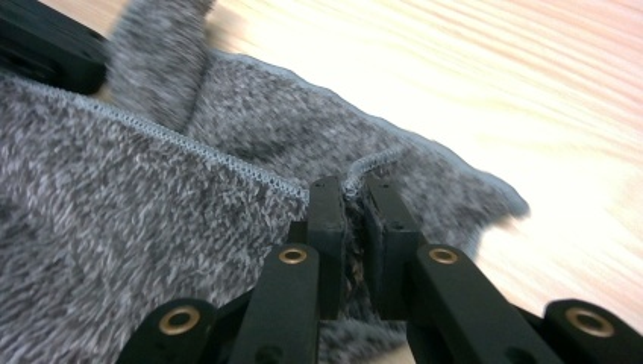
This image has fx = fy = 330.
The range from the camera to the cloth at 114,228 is 118 mm.
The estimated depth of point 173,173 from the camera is 122 mm.
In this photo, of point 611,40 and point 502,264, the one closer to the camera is point 502,264.
